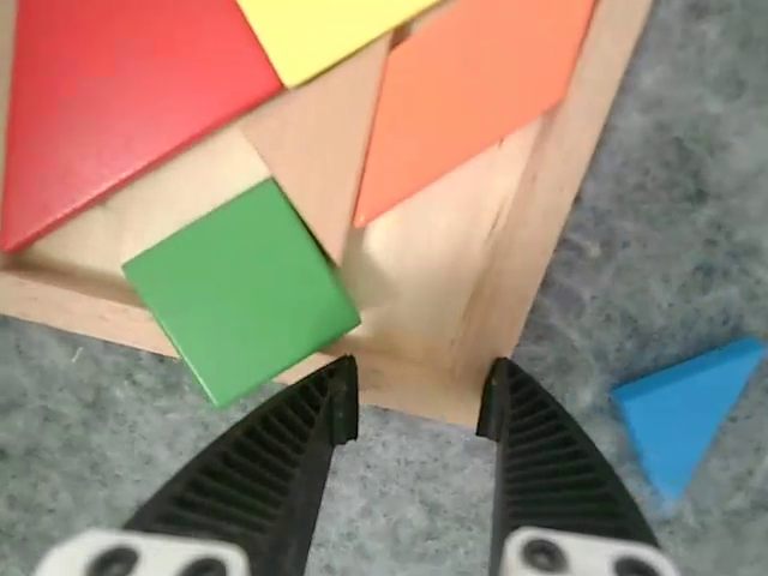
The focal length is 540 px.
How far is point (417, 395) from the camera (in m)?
0.131
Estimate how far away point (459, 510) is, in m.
0.149
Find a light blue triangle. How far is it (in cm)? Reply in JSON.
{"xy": [684, 402], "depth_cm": 13.1}
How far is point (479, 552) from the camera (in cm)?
15.3
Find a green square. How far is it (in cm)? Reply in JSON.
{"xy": [241, 289], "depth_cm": 11.4}
